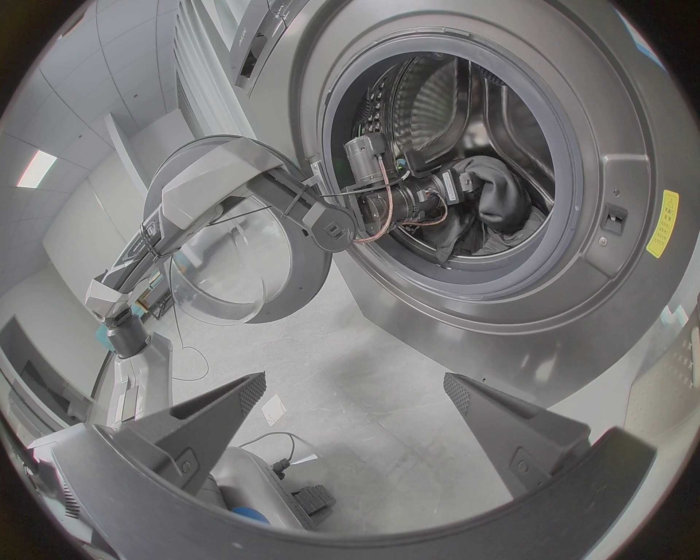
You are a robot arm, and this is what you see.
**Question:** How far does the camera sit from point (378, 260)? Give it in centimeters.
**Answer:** About 36.9 centimeters from the camera.

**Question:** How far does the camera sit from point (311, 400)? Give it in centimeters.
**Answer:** Looks like 52.8 centimeters.

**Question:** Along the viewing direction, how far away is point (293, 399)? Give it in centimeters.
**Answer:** About 55.1 centimeters.

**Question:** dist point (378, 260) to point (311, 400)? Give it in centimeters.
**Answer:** Around 48.5 centimeters, point to point.

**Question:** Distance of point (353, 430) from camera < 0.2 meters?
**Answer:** No

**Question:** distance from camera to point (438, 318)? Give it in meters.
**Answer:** Approximately 0.331 meters.

